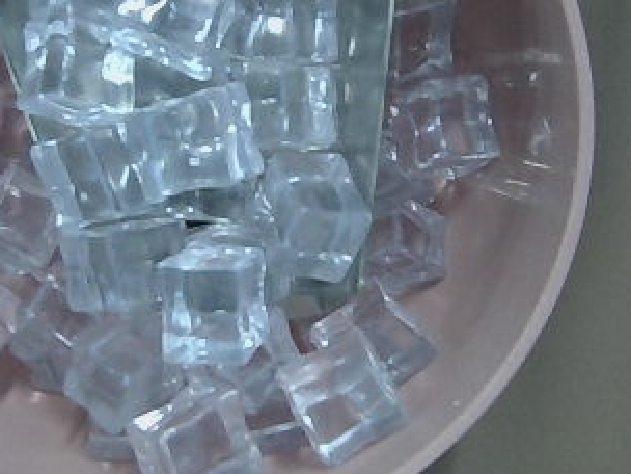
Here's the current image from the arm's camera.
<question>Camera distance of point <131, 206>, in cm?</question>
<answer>23</answer>
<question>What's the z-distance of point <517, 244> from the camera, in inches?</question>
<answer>10</answer>
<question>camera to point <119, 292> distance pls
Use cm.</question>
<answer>23</answer>
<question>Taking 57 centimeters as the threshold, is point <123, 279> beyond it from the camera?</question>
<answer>no</answer>
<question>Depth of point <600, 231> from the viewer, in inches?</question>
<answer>13</answer>
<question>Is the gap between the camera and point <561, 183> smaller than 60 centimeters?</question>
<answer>yes</answer>
